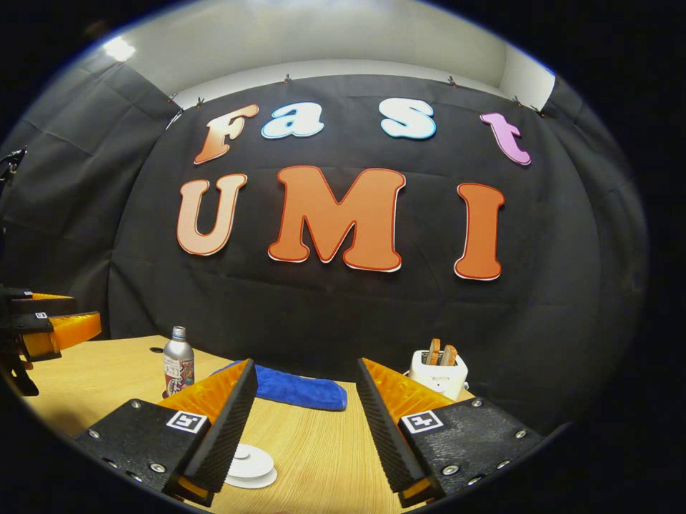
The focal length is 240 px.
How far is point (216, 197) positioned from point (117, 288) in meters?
0.765

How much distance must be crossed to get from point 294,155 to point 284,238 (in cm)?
33.9

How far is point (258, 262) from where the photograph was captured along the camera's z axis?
675 millimetres

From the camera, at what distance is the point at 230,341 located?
657mm

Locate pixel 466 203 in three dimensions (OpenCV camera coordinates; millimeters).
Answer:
(361, -174, 576)

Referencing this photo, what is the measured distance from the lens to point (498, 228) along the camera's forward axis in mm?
548

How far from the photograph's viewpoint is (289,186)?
0.683 meters

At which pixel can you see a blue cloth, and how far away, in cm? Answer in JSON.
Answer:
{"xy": [293, 390], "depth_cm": 50.7}

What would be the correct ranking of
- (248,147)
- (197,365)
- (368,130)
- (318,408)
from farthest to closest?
(248,147) → (368,130) → (197,365) → (318,408)

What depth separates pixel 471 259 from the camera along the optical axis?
0.562 m

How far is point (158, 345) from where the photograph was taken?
0.589m

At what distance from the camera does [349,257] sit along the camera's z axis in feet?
2.078

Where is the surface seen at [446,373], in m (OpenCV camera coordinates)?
(0.215, 0.252, 0.365)

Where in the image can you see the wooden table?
(318,450)

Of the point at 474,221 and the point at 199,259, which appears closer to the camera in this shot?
the point at 474,221

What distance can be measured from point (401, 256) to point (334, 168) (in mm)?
365

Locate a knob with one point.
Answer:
(242, 454)

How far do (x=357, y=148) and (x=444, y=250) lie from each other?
1.479 ft

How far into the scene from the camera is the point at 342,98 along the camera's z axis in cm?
75.2
